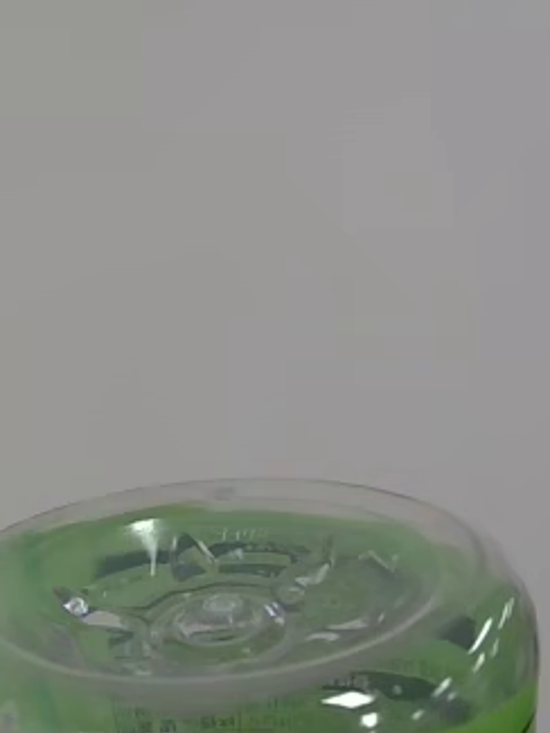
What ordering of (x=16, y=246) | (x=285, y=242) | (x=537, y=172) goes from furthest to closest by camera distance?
(x=537, y=172), (x=285, y=242), (x=16, y=246)

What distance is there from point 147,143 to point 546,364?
0.23 metres

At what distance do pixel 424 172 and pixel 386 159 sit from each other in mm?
22

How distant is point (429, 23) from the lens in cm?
35.0

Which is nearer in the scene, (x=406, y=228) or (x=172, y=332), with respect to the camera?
(x=172, y=332)

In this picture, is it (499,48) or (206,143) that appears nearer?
(206,143)

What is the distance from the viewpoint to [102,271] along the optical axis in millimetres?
259

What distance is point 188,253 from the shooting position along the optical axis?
277 mm

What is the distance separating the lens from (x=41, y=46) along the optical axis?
24.6 cm

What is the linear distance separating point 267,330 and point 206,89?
0.08 m

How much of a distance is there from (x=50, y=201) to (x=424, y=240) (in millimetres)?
161

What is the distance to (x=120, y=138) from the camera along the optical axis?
10.22 inches

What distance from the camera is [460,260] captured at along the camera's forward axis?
368 mm

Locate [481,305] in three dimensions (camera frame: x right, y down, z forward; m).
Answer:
(0.086, -0.025, 0.378)

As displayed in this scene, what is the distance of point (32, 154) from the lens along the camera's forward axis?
9.64 inches

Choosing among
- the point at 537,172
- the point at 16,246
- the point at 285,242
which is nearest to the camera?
the point at 16,246

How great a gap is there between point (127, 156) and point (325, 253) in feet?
0.28

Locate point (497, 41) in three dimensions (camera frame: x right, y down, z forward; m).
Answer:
(0.089, -0.129, 0.374)

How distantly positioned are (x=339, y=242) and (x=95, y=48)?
110 millimetres

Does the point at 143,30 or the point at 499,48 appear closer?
the point at 143,30

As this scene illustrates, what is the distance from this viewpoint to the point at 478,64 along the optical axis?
14.49 inches

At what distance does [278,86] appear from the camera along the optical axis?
302 mm

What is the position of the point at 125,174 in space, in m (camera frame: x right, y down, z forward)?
(-0.043, -0.055, 0.261)
